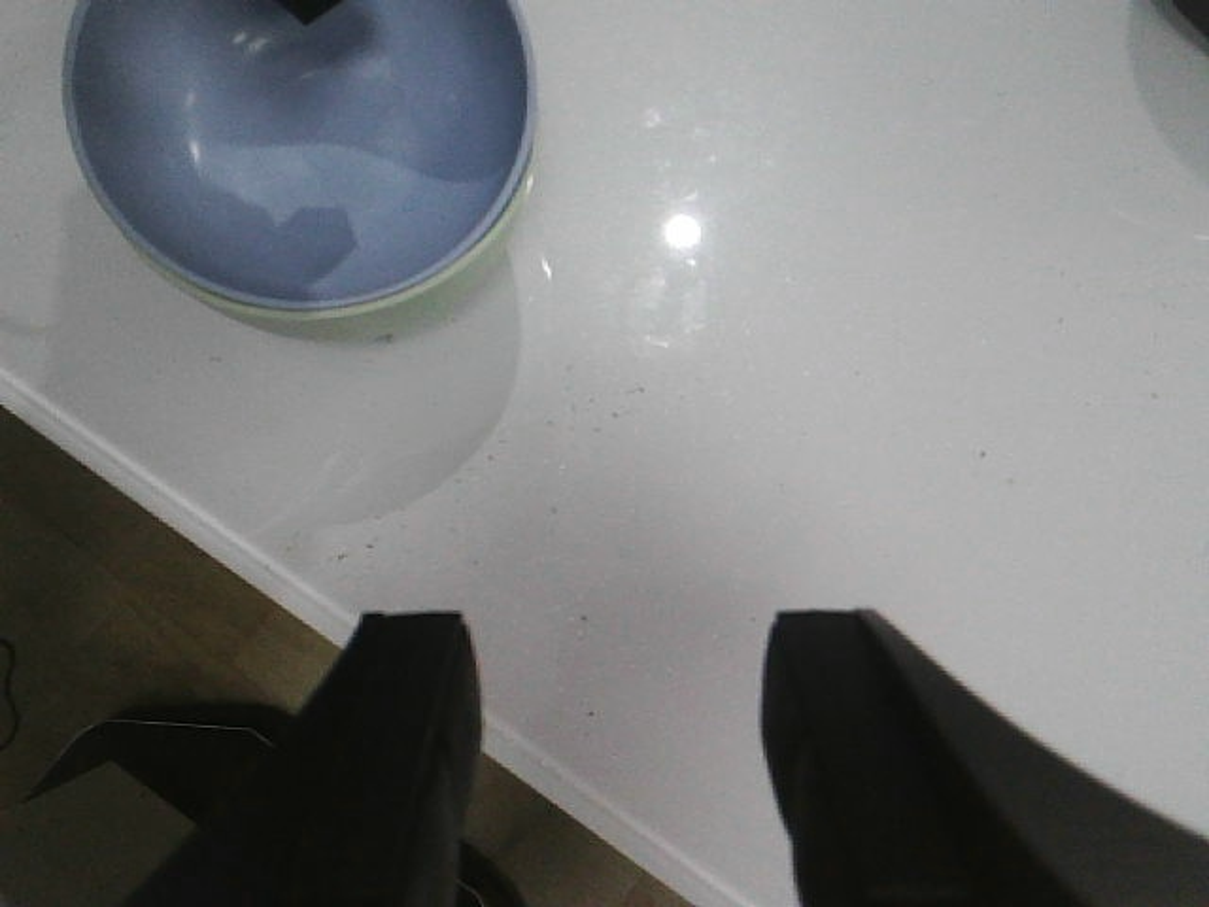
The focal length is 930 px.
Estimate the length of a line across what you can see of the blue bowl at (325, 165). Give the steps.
Physical size ≈ 12.9 cm
Opposite edges: (78, 158), (527, 158)
Size in pixels = 527 - 78 = 449 px
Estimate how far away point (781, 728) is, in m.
0.104
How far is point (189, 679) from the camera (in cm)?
99.7
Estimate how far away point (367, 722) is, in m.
0.091
